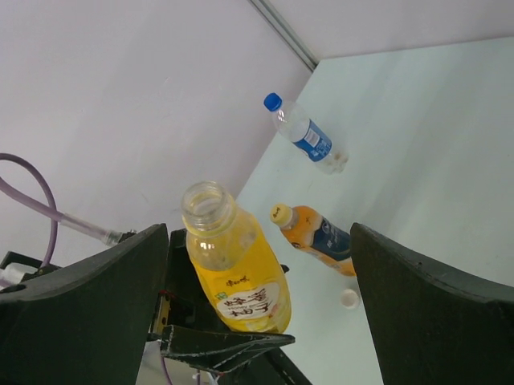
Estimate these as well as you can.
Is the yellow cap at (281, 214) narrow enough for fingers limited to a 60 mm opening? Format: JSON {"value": true}
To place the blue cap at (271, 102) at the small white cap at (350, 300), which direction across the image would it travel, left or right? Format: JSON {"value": "right"}
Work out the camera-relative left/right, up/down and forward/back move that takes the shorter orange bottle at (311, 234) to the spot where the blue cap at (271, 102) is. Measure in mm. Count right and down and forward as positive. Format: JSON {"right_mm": -53, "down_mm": -224, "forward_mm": 114}
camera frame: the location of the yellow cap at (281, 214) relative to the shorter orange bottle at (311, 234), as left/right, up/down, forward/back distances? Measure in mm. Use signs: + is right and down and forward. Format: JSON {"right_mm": -44, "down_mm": -30, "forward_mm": -22}
